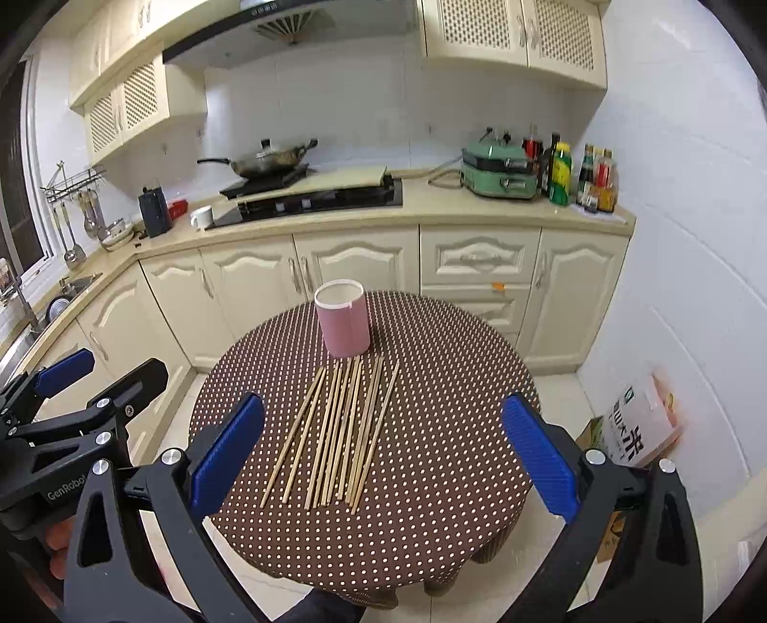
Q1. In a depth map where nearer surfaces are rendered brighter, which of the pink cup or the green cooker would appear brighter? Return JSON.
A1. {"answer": "the pink cup"}

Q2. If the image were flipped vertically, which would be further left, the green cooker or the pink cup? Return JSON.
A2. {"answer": "the pink cup"}

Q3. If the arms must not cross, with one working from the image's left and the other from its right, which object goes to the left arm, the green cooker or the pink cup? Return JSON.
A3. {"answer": "the pink cup"}

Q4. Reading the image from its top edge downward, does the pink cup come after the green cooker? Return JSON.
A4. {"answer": "yes"}

